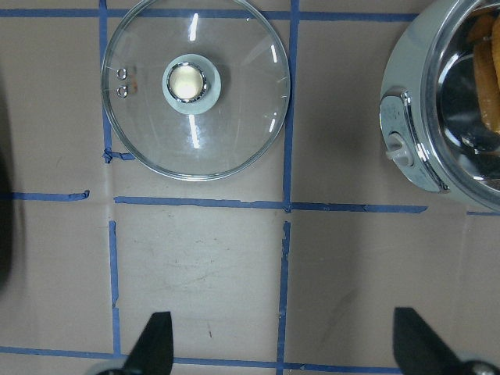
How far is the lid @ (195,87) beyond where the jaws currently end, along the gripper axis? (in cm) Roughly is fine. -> The lid @ (195,87): 25cm.
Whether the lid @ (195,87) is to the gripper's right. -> nope
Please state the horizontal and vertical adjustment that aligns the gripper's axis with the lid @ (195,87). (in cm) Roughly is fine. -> You'd move 7cm to the left and 14cm up.
